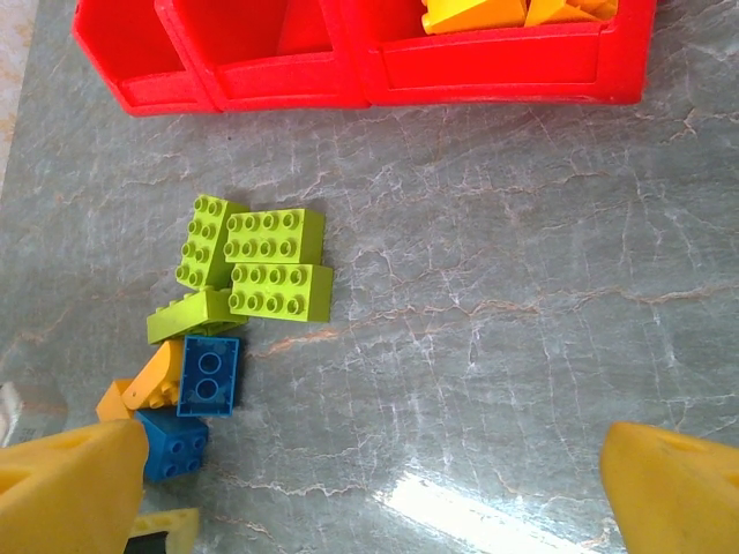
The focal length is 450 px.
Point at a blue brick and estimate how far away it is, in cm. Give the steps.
Location: (211, 357)
Endpoints: (203, 416), (212, 337)
Apparent size = sqrt((212 - 203)^2 + (416 - 337)^2) = 80 px
True size: about 4.8 cm
Distance from the camera = focal length * true size / apparent size = 450 * 4.8 / 80 = 27.0 cm
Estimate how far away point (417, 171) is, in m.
0.24
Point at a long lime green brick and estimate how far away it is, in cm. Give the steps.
Location: (281, 291)
Endpoints: (278, 318), (283, 265)
Apparent size = sqrt((283 - 278)^2 + (318 - 265)^2) = 53 px
True size: about 3.0 cm
Distance from the camera = focal length * true size / apparent size = 450 * 3.0 / 53 = 25.5 cm
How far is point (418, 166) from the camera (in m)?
0.24
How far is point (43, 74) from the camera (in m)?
0.55
